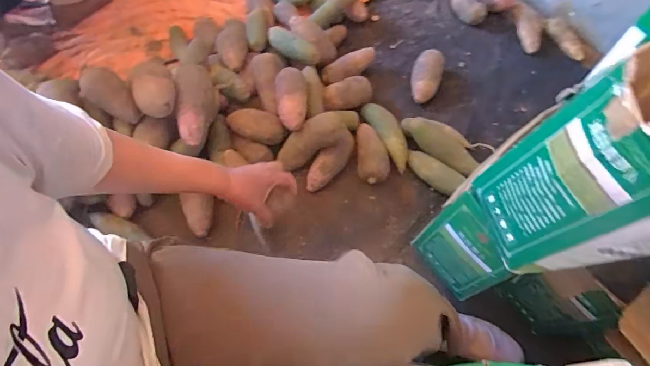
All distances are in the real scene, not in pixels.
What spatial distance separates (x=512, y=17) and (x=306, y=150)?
30.63 inches

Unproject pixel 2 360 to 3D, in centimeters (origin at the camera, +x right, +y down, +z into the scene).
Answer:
(-18.2, 10.0, 22.0)

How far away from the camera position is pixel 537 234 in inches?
17.73

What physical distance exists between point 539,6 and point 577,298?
97.9 cm

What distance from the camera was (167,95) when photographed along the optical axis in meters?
0.738

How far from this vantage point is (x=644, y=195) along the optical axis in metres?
0.336

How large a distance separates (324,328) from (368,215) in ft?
1.674

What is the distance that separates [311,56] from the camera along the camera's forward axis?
0.956 meters

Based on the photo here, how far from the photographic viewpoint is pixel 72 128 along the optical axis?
32.7 centimetres

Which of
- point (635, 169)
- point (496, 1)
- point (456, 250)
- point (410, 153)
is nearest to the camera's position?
point (635, 169)

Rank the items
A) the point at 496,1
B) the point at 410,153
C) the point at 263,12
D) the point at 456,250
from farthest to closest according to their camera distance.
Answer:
the point at 496,1
the point at 263,12
the point at 410,153
the point at 456,250

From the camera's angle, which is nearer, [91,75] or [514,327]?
[91,75]

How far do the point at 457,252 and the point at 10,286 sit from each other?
60.9 centimetres

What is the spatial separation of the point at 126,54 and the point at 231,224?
56.4cm

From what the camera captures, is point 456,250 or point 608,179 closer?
point 608,179

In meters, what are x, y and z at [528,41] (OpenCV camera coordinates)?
(0.587, -0.408, 1.122)

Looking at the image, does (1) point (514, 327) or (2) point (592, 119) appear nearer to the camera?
(2) point (592, 119)

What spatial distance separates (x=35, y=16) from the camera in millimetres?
1053

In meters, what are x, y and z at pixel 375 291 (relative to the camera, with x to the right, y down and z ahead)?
(0.049, 0.106, 0.381)

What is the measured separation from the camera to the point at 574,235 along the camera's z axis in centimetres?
41.0

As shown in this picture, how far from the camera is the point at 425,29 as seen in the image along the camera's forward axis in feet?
3.844

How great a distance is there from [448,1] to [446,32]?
0.116 m

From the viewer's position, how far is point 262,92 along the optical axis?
2.993ft
